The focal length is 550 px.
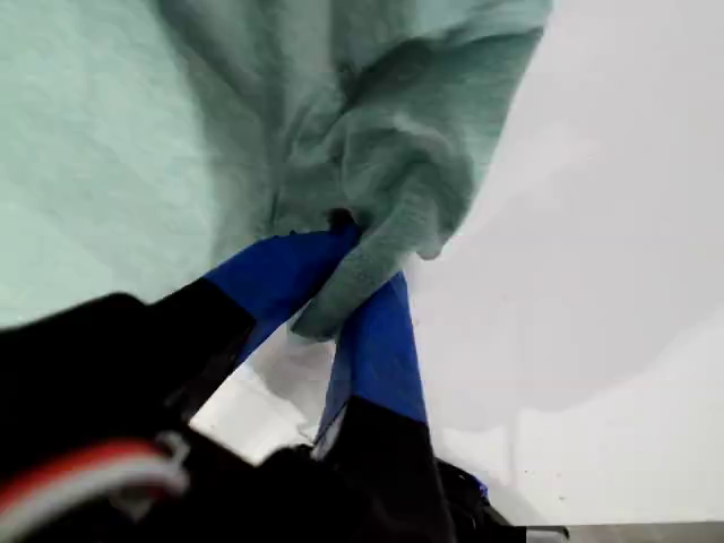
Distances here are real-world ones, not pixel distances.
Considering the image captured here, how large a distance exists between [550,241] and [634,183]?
0.104 ft

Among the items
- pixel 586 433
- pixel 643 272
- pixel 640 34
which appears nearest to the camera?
pixel 640 34

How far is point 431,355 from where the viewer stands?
246mm

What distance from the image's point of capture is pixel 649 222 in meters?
0.17

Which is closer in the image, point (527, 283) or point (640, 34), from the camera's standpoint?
point (640, 34)

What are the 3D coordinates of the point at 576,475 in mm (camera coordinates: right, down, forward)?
(115, 108, 295)

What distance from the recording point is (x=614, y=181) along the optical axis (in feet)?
0.54

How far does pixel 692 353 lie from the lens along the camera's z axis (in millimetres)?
211

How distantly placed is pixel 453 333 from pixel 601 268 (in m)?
0.07

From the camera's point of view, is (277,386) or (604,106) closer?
(604,106)

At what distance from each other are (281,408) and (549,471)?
0.15 metres

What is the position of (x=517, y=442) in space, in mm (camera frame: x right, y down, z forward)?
(81, 88, 284)

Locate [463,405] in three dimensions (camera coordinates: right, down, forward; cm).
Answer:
(5.1, 6.5, 27.0)

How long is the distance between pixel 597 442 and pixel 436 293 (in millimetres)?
124

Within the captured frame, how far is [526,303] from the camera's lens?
20.9cm

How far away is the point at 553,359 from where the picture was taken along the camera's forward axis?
23.1 cm

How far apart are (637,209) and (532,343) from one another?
7.5cm

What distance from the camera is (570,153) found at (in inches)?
6.33

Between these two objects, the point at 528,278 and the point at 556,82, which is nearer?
the point at 556,82

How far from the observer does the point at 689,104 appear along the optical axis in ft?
0.48

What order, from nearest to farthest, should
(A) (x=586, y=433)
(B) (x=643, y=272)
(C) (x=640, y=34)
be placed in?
(C) (x=640, y=34) → (B) (x=643, y=272) → (A) (x=586, y=433)

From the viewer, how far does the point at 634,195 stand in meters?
0.17

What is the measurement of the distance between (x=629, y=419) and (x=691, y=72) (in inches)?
6.46
